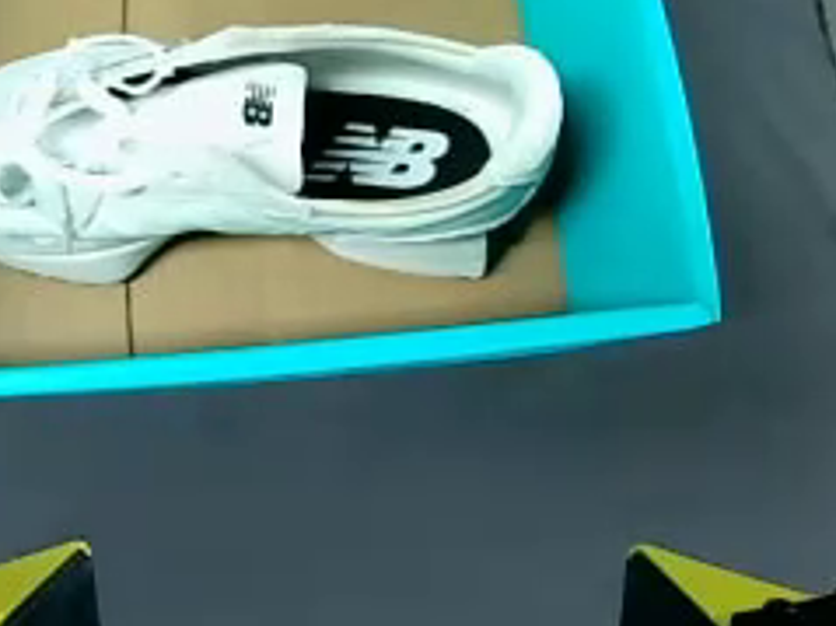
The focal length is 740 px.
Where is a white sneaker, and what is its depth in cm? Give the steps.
Position in the image: (390, 145)
Endpoints: (230, 31), (234, 234)
Size in the image = √((234 - 230)² + (234 - 31)²) = 203 px
Physical size ≈ 7.6 cm
Distance = focal length · physical size / size in the image = 740 · 7.6 / 203 = 27.7 cm
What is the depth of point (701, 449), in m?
0.35
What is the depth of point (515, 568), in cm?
34.1
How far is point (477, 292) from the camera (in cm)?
35.0
